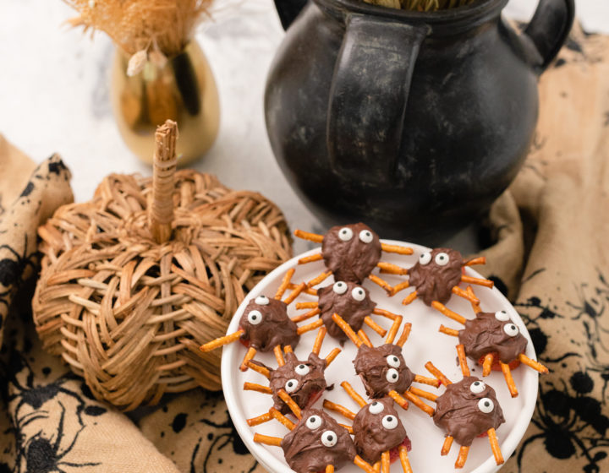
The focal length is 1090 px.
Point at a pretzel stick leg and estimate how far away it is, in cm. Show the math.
Position in the image: (222, 341)
Opposite edges: (199, 349), (244, 332)
Size in the image = √((244 − 199)² + (349 − 332)²) = 48 px
Real size ≈ 3.5 cm
Distance from the camera = focal length × real size / size in the image = 1090 × 3.5 / 48 = 79.5 cm
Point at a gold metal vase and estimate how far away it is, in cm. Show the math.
Position in the image: (167, 102)
Opposite edges: (111, 91), (219, 114)
Size in the image = √((219 − 111)² + (114 − 91)²) = 110 px
Real size ≈ 10.3 cm
Distance from the camera = focal length × real size / size in the image = 1090 × 10.3 / 110 = 102.1 cm
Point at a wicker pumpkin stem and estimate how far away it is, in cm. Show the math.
Position in the image: (163, 182)
Opposite edges: (159, 243), (167, 120)
Size in the image = √((167 − 159)² + (243 − 120)²) = 123 px
Real size ≈ 9.2 cm
Distance from the camera = focal length × real size / size in the image = 1090 × 9.2 / 123 = 81.5 cm
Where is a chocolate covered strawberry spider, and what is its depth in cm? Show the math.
Position in the image: (314, 441)
Opposite edges: (271, 414), (375, 472)
Size in the image = √((375 − 271)² + (472 − 414)²) = 119 px
Real size ≈ 7.8 cm
Distance from the camera = focal length × real size / size in the image = 1090 × 7.8 / 119 = 71.4 cm
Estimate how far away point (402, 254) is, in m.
0.853
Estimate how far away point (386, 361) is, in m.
0.748
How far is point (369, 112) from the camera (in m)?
0.795
